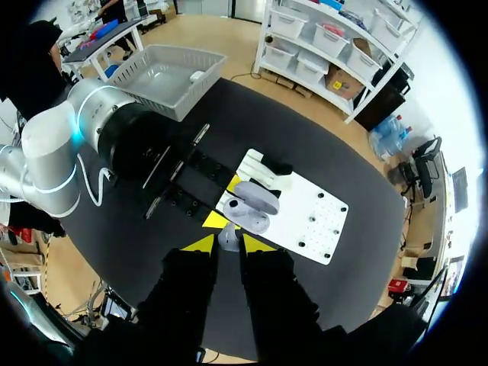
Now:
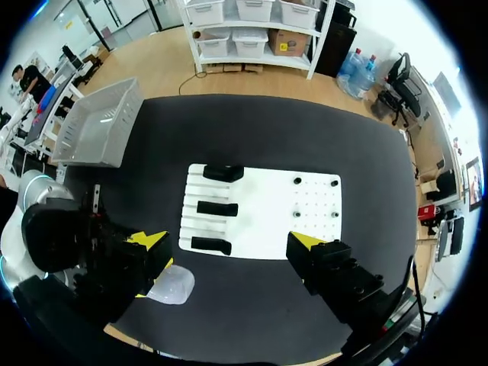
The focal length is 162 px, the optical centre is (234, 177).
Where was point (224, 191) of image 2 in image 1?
[269, 179]
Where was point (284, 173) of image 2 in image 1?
[313, 186]
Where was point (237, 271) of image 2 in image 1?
hidden
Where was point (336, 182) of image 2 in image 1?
[345, 209]
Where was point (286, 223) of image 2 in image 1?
[303, 222]
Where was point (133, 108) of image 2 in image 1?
[211, 80]
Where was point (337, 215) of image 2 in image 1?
[337, 233]
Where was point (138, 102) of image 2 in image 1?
[216, 77]
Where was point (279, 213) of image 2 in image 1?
[301, 212]
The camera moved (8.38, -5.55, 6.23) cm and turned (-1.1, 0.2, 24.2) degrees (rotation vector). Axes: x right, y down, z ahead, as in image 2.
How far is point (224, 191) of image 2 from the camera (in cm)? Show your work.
Same point in image 1: (269, 179)
Lens distortion: small
With the camera's turn undone = (269, 179) rotated by (1.1, -0.2, -24.2) degrees = (266, 162)
Disparity in x = 266 − 224 = 42 px
Pixels from centre = 266 − 234 = 32 px
Depth = (focal length × move right − pixels from centre × move ahead) ÷ disparity = (162 × 8.38 − 32 × 6.23) ÷ 42 = (1357.56 − 199.36) ÷ 42 = 1158.2 ÷ 42 = 27.6 cm
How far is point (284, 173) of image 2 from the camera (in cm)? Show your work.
Same point in image 1: (313, 186)
Lens distortion: too large to triangulate
Estimated depth ≈ 28.1 cm
